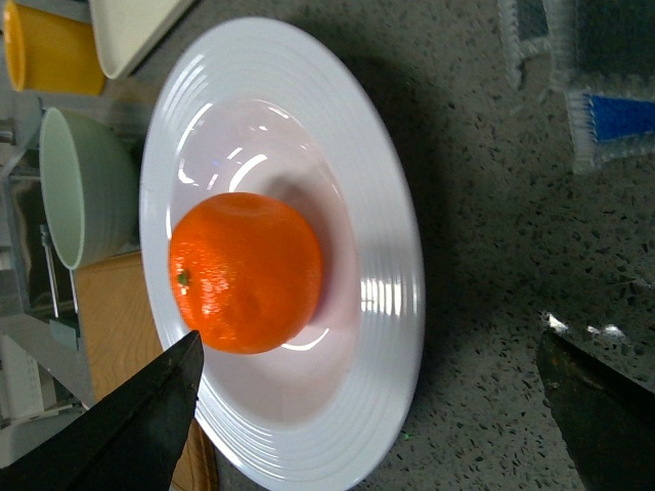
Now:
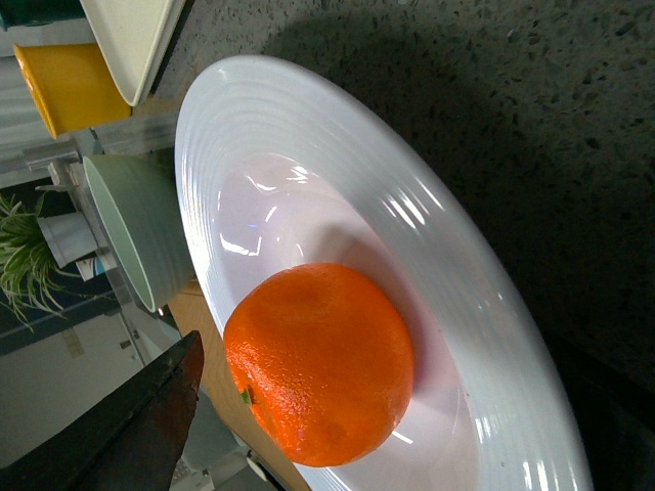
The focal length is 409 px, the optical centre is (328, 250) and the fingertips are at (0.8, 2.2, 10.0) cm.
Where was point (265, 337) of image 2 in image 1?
[210, 223]
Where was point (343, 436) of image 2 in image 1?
[258, 311]
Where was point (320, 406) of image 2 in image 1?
[245, 278]
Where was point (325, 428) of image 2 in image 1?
[246, 298]
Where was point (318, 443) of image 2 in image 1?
[237, 311]
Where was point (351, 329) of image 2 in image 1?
[281, 229]
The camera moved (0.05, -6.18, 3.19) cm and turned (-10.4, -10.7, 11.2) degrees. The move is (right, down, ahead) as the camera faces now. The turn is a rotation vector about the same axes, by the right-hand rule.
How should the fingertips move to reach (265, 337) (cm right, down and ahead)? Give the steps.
In image 1: (210, 223)
Lens distortion: small
Without the rotation = (210, 223) rotated by (10.4, 10.7, -11.2) degrees = (277, 165)
Parallax in y = 165 - 337 = -172 px
Pixels from centre = 165 - 250 = -85 px
Depth = (focal length × move down - pixels from centre × move ahead) / parallax = (409 × (-6.18) - (-85) × 3.19) / (-172) = (-2527.62 - (-271.15)) / (-172) = -2256.47 / (-172) = 13.1 cm
Right of the camera = (x - centre x) × depth / focal length = (265 - 328) × 13.1 / 409 = -2.0 cm
Down from the camera = (y - centre y) × depth / focal length = (337 - 250) × 13.1 / 409 = 2.8 cm
From the fingertips = (right, down, depth) - fingertips = (-2.0, 2.8, 13.1) - (0.8, 2.2, 10.0) = (-2.8, 0.6, 3.1) cm
If I closed now, would that point be between the fingertips? no
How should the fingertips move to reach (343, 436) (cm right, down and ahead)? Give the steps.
In image 1: (258, 311)
Lens distortion: small
Without the rotation = (258, 311) rotated by (10.4, 10.7, -11.2) degrees = (341, 241)
Parallax in y = 241 - 436 = -195 px
Pixels from centre = 241 - 250 = -9 px
Depth = (focal length × move down - pixels from centre × move ahead) / parallax = (409 × (-6.18) - (-9) × 3.19) / (-195) = (-2527.62 - (-28.71)) / (-195) = -2498.91 / (-195) = 12.8 cm
Right of the camera = (x - centre x) × depth / focal length = (343 - 328) × 12.8 / 409 = 0.5 cm
Down from the camera = (y - centre y) × depth / focal length = (436 - 250) × 12.8 / 409 = 5.8 cm
From the fingertips = (right, down, depth) - fingertips = (0.5, 5.8, 12.8) - (0.8, 2.2, 10.0) = (-0.3, 3.6, 2.8) cm
If I closed now, would that point be between the fingertips? no
